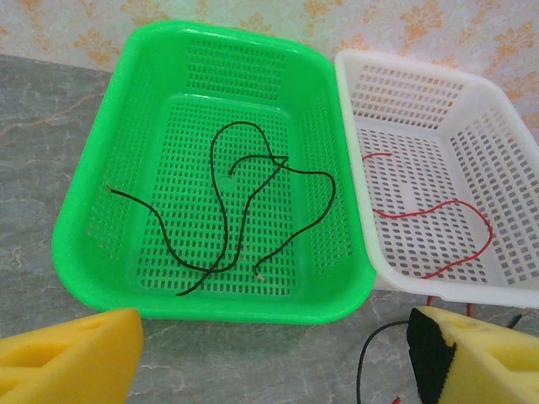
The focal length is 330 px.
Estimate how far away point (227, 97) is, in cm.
49.5
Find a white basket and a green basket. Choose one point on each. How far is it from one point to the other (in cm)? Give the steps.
White basket: at (459, 142), depth ≈ 52.1 cm
Green basket: at (188, 79), depth ≈ 47.2 cm
Difference across the image ≈ 42.6 cm
Depth difference = 52.1 − 47.2 = 4.9 cm
Straight-line distance = √(difference across the image² + depth difference²) = √(42.6² + 4.9²) = 42.9 cm
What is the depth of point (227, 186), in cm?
41.3
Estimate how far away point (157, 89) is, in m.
0.443
